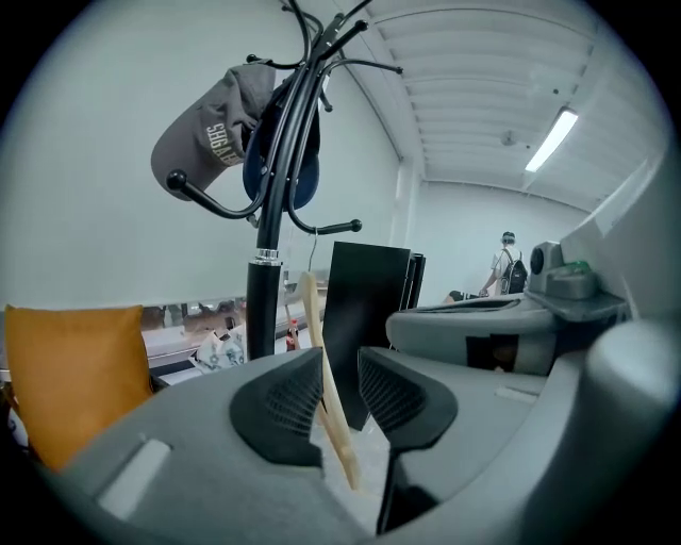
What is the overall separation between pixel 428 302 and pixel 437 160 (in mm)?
2639

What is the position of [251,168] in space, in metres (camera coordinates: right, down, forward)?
(-0.124, -0.144, 0.186)

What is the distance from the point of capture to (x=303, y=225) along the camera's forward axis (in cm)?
23.8

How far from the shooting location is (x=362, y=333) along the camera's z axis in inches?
27.73

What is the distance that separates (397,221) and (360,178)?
1097mm

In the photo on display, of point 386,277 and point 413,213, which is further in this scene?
point 413,213

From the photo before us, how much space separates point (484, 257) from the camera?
2.332 m

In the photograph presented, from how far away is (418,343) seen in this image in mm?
90

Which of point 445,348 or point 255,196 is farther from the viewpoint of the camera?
point 255,196

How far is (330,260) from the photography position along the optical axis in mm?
1107

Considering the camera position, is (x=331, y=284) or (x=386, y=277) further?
(x=331, y=284)

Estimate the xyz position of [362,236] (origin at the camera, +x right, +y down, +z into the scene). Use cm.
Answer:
(20.6, -32.5, 148.0)

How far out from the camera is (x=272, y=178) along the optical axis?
20.2cm

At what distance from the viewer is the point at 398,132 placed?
5.326 ft

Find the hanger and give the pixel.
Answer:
(316,320)

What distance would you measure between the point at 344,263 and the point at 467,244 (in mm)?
2904

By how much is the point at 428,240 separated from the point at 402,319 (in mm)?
3171

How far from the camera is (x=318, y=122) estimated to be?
9.72 inches
